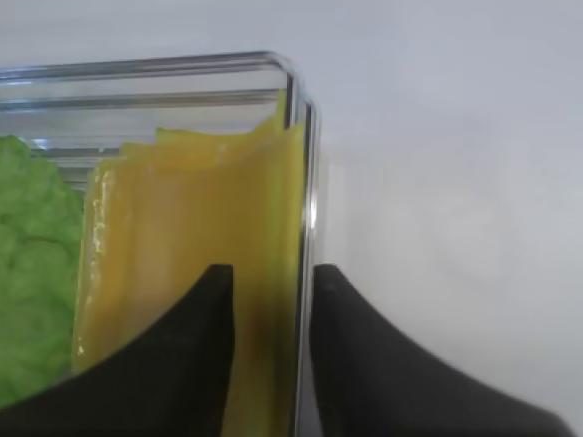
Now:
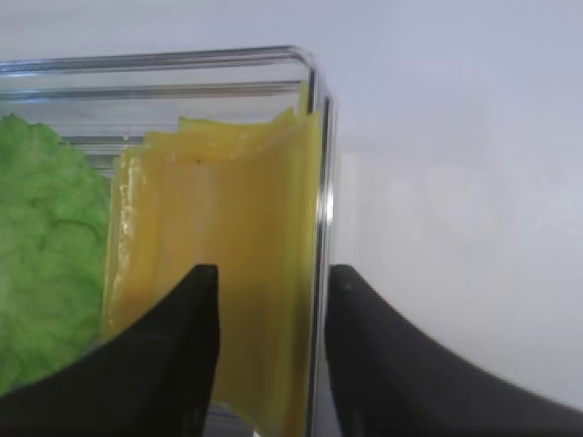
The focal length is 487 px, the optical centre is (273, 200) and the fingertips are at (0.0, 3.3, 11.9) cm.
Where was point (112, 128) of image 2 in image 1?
[87, 140]
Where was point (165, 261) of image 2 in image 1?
[138, 280]
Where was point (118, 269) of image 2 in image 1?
[89, 290]
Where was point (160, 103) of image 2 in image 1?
[138, 113]
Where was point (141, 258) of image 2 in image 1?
[113, 277]
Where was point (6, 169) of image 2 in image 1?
out of view
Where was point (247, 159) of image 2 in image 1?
[226, 169]
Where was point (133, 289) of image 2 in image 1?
[104, 311]
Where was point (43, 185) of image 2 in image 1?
[13, 200]
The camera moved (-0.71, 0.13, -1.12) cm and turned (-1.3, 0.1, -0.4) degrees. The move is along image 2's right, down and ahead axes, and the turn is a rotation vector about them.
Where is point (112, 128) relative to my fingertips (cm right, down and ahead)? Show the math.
In image 1: (87, 140)
Lens distortion: small
Without the rotation = (87, 140) rotated by (1.3, -0.1, 0.4) degrees = (86, 127)
Shift in x = 86 - 112 = -26 px
Pixels from centre = 86 - 273 = -187 px
Depth = (focal length * move right - pixels from centre * move ahead) / shift = (487 * (-0.71) - (-187) * (-1.12)) / (-26) = (-345.77 - 209.44) / (-26) = -555.21 / (-26) = 21.4 cm
Right of the camera = (x - centre x) * depth / focal length = (112 - 273) * 21.4 / 487 = -7.1 cm
Down from the camera = (y - centre y) * depth / focal length = (128 - 200) * 21.4 / 487 = -3.2 cm
From the fingertips = (right, down, depth) - fingertips = (-7.1, -3.2, 21.4) - (0.0, 3.3, 11.9) = (-7.1, -6.5, 9.5) cm
Between the fingers? no
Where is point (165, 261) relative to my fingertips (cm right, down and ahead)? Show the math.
In image 1: (138, 280)
Lens distortion: small
Without the rotation = (138, 280) rotated by (1.3, -0.1, 0.4) degrees = (137, 268)
Shift in x = 137 - 165 = -28 px
Pixels from centre = 137 - 273 = -136 px
Depth = (focal length * move right - pixels from centre * move ahead) / shift = (487 * (-0.71) - (-136) * (-1.12)) / (-28) = (-345.77 - 152.32) / (-28) = -498.09 / (-28) = 17.8 cm
Right of the camera = (x - centre x) * depth / focal length = (165 - 273) * 17.8 / 487 = -3.9 cm
Down from the camera = (y - centre y) * depth / focal length = (261 - 200) * 17.8 / 487 = 2.2 cm
From the fingertips = (right, down, depth) - fingertips = (-3.9, 2.2, 17.8) - (0.0, 3.3, 11.9) = (-3.9, -1.1, 5.9) cm
Between the fingers? no
